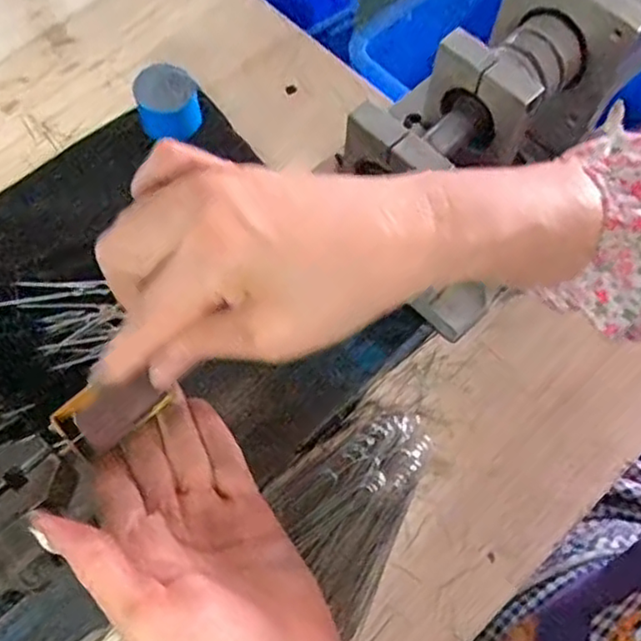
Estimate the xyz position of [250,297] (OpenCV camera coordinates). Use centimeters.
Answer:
(-2.5, -0.8, 23.2)

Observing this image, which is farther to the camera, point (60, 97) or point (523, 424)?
point (60, 97)

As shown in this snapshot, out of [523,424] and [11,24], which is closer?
[523,424]

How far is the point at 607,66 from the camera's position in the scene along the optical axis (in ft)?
1.292

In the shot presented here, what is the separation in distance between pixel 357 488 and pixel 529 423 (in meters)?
0.138

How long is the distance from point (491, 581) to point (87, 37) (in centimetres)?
55.8

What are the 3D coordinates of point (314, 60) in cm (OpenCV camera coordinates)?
(-0.6, -22.9, 60.7)

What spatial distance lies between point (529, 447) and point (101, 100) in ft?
1.479

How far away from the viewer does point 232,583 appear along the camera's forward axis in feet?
0.878

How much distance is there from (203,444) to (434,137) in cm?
21.8

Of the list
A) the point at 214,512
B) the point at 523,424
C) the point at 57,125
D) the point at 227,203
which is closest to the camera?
the point at 227,203

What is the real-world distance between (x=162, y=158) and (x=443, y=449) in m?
0.283

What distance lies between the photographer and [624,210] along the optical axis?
0.273 meters

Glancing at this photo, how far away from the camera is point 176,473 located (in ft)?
0.972

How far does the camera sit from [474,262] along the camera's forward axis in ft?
0.813

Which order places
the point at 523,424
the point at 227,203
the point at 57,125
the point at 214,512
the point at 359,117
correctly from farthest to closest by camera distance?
1. the point at 57,125
2. the point at 523,424
3. the point at 359,117
4. the point at 214,512
5. the point at 227,203

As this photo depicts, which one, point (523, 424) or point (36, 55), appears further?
point (36, 55)

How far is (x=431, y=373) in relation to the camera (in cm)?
48.1

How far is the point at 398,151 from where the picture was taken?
33.7 cm

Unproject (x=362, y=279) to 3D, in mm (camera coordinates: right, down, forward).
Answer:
(14, -14, 234)

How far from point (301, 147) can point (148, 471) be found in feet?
1.115

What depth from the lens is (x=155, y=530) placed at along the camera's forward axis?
0.276 metres

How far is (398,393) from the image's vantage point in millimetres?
473
